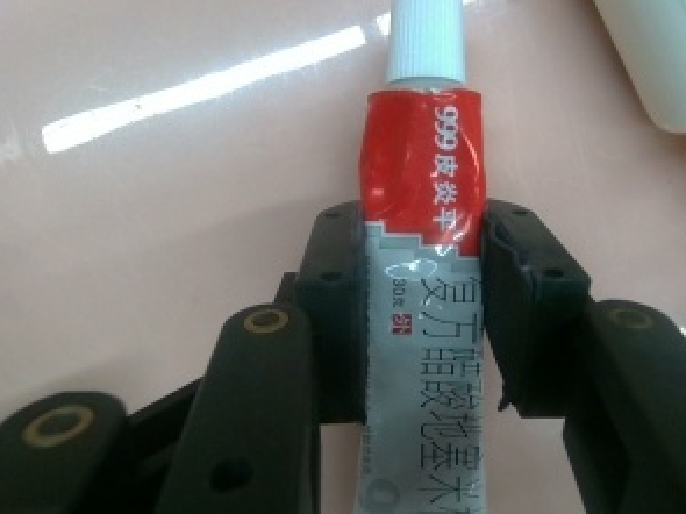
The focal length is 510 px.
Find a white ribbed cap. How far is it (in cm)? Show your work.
Position in the image: (415, 50)
Endpoints: (391, 40), (463, 40)
Span in the image = 463 - 391 = 72 px
Real span ≈ 1.3 cm
Depth = focal length * real span / span in the image = 510 * 1.3 / 72 = 9.2 cm
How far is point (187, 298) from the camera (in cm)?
10.7
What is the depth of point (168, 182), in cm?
10.5
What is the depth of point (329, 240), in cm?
8.9
